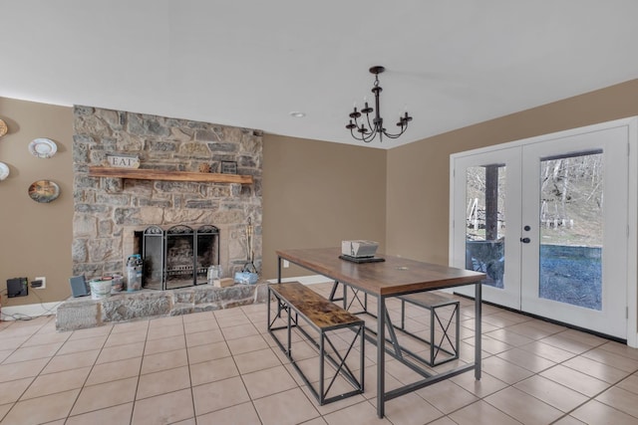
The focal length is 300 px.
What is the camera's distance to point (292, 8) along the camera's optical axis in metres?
1.78

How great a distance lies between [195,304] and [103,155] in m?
2.04

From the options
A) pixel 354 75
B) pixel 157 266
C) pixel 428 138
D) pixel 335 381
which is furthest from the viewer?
pixel 428 138

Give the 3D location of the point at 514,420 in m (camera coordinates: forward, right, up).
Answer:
(1.73, 1.12, -1.19)

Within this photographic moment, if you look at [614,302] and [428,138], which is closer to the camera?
[614,302]

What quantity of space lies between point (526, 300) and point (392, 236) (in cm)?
228

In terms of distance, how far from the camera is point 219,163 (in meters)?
4.07

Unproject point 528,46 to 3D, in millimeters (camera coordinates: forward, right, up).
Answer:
(2156, 1498, 1188)

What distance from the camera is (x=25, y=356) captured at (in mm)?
2449

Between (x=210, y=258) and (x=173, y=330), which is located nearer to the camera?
(x=173, y=330)

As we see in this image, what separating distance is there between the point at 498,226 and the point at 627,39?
217 cm

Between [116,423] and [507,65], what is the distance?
3637mm

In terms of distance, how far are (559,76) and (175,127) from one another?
4.09 m

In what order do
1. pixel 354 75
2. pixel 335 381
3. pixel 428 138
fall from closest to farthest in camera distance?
1. pixel 335 381
2. pixel 354 75
3. pixel 428 138

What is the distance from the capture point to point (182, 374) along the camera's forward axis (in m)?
2.20

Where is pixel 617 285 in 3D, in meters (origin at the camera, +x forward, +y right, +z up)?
(2.77, 2.74, -0.67)

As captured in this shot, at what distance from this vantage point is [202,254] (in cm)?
405

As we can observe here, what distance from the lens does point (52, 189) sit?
333 centimetres

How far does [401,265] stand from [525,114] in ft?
8.40

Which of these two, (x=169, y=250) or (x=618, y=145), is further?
(x=169, y=250)

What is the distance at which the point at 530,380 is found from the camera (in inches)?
84.3

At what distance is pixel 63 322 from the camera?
296 cm

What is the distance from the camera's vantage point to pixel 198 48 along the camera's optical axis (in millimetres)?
2219
